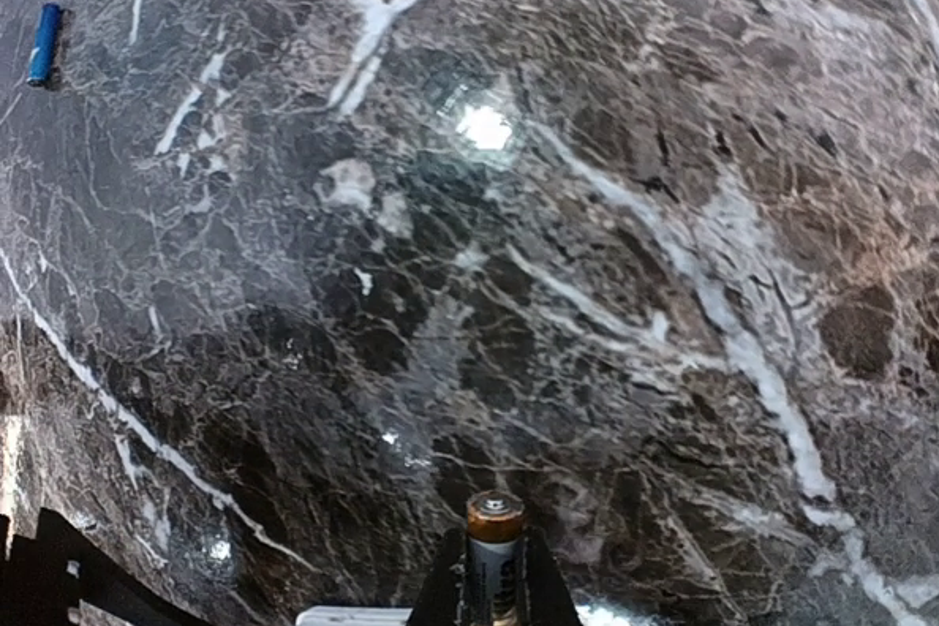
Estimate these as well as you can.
With view-space z negative in front of the camera, would the pale tan battery seen at (494, 511) or the slim bluish battery seen at (43, 51) have a z of greater magnitude? Pick the slim bluish battery seen at (43, 51) or the pale tan battery seen at (494, 511).
A: the pale tan battery B: the slim bluish battery
B
If someone viewed this photo upside down, would the pale tan battery seen at (494, 511) look higher than the slim bluish battery seen at (43, 51) to them?
A: no B: yes
B
Which way should the wrist shift in the image, left or right, to go from hovering above the pale tan battery seen at (494, 511) to hovering above the slim bluish battery seen at (43, 51)?
A: left B: right
A
If you number the objects in this photo along a horizontal line so that the slim bluish battery seen at (43, 51) gets a smaller number than the pale tan battery seen at (494, 511), do you start counting from the left or right?
A: right B: left
B
With y pointing up, when moving the mouse from the pale tan battery seen at (494, 511) to the slim bluish battery seen at (43, 51), is the vertical offset positive or negative?
A: negative B: positive
B
